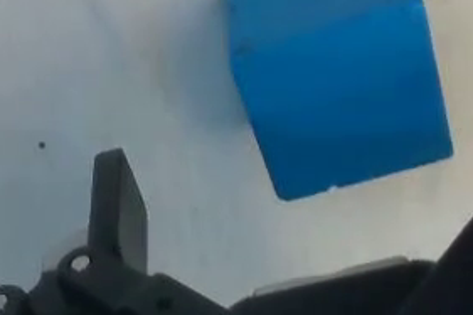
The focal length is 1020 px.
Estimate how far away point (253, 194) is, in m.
0.349
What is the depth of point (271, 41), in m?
0.261
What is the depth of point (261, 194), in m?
0.349
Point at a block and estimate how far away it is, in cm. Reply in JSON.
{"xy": [332, 51], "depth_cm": 25.9}
